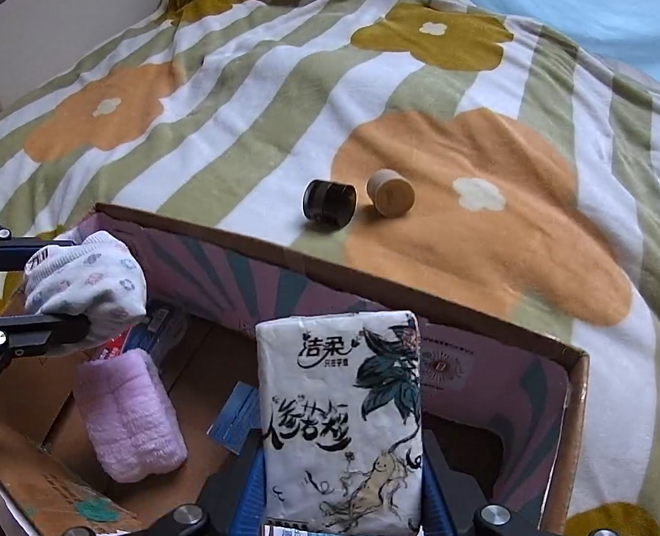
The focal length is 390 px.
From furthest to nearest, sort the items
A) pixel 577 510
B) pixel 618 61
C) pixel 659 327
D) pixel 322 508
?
pixel 618 61 > pixel 659 327 > pixel 577 510 > pixel 322 508

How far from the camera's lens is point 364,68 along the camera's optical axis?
1.488 feet

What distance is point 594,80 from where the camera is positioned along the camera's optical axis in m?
0.461

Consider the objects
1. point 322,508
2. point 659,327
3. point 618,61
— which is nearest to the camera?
point 322,508

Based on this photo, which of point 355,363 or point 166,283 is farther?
point 166,283

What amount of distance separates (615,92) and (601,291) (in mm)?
438

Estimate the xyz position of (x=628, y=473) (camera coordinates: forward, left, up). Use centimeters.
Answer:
(16.6, -19.3, -12.1)

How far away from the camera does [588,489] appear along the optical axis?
0.549ft

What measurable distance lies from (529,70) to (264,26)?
44.6 centimetres

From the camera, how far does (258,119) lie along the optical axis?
422mm

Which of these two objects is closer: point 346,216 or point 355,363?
point 355,363

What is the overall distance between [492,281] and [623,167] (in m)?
0.279

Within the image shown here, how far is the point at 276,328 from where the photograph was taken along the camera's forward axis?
4.22 inches

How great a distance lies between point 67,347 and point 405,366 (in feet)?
0.552

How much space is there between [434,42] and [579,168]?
324 mm

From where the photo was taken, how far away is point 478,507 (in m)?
0.069

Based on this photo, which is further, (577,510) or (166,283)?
(166,283)

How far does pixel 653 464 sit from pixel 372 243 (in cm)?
26.1

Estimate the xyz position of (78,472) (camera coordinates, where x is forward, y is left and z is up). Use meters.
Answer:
(0.200, 0.179, -0.132)

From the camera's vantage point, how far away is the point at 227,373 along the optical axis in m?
0.242

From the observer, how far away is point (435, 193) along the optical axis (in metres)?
0.314

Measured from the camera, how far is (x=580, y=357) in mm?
137

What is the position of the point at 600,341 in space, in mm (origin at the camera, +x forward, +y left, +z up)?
(225, -193, -43)
